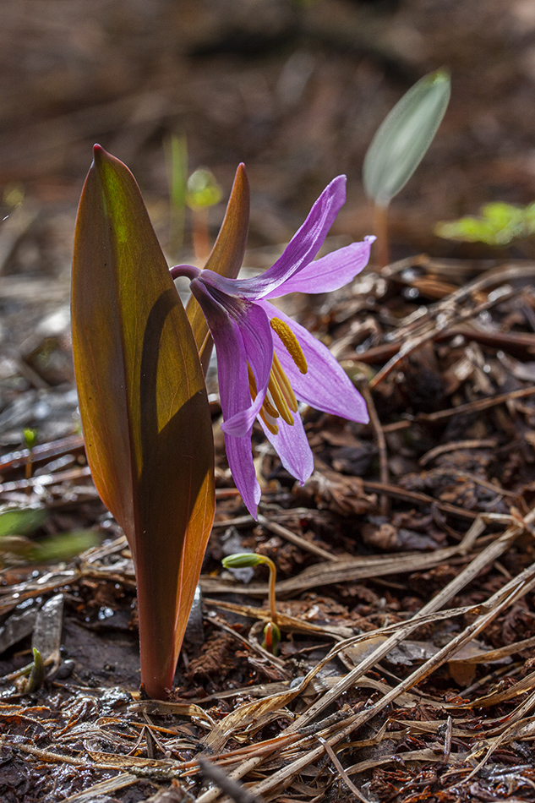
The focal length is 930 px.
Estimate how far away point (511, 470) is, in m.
0.23
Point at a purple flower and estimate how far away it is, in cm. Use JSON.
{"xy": [278, 346], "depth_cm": 17.4}
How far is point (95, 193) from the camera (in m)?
0.16
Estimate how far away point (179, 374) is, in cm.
16.6
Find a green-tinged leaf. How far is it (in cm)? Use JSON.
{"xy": [144, 407], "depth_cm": 16.6}
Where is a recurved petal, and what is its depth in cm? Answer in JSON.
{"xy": [235, 352], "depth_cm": 16.5}
